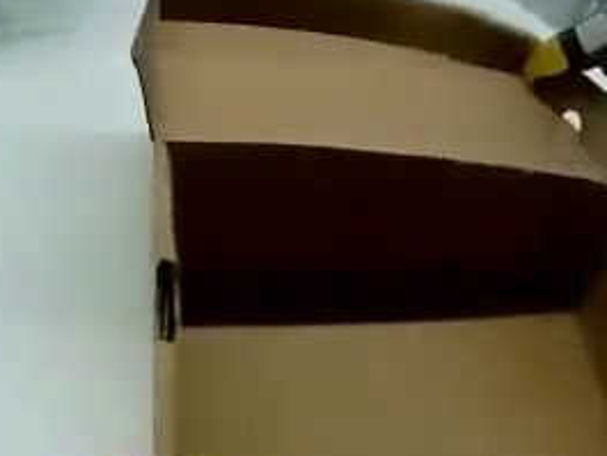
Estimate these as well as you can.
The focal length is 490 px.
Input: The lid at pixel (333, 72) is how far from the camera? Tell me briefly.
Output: 261 mm.
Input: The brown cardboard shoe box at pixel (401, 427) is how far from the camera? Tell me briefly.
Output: 203 mm.
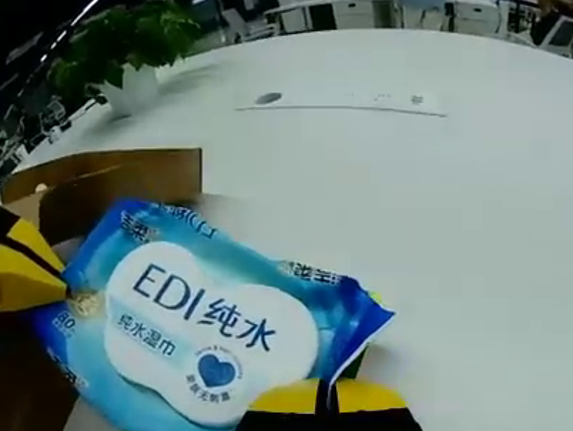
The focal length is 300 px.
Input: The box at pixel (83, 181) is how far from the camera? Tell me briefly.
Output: 155 mm.
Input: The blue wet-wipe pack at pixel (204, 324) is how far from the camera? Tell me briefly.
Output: 136 mm.
